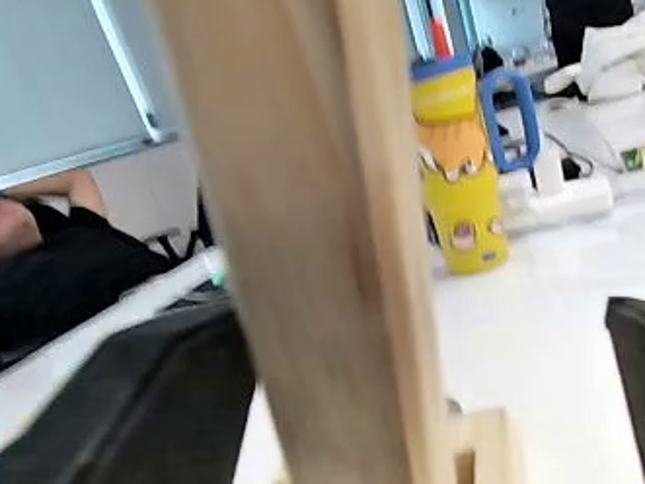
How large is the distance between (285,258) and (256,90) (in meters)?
0.02

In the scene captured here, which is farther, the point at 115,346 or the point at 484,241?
the point at 484,241

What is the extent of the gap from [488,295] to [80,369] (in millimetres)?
494

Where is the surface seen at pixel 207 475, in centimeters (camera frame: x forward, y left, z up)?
(7.7, 1.5, -3.0)

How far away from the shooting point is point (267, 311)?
70mm

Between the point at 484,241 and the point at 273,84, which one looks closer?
the point at 273,84

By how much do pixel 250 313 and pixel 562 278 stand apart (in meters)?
0.50

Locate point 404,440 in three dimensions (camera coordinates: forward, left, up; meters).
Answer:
(0.070, -0.010, -0.024)

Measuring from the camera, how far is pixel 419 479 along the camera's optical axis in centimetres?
7.1

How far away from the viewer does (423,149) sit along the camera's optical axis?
57.9 cm

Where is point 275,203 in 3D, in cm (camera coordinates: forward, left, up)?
(6.6, 0.5, 0.4)

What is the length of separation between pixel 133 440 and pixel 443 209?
1.808 ft

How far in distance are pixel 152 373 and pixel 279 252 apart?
0.02 meters

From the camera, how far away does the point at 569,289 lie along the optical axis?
48.1 cm

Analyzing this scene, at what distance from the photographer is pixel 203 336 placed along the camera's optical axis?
79mm

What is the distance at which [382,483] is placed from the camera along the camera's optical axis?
0.07m

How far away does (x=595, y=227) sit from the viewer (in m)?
0.61

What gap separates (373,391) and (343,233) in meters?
0.02

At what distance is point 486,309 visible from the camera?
50.5 centimetres

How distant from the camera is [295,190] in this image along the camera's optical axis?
0.07 meters
